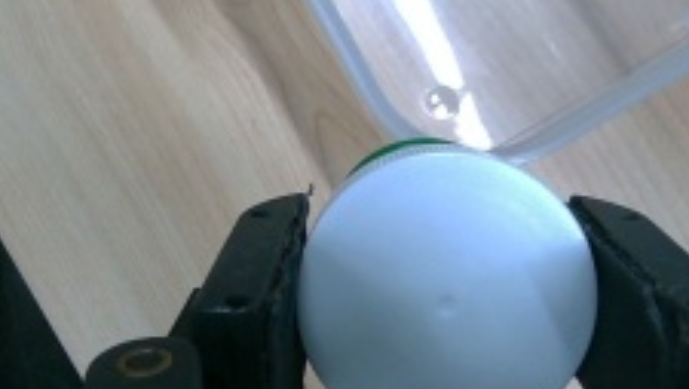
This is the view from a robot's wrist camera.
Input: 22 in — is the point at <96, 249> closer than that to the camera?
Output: Yep
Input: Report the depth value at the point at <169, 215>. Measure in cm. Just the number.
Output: 26.7
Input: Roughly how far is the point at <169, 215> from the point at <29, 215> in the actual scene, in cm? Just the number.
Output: 5.6
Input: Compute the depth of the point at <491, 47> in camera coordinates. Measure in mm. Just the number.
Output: 265
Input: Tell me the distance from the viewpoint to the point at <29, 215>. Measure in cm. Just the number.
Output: 26.9
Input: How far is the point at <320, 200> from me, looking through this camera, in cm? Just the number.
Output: 26.5
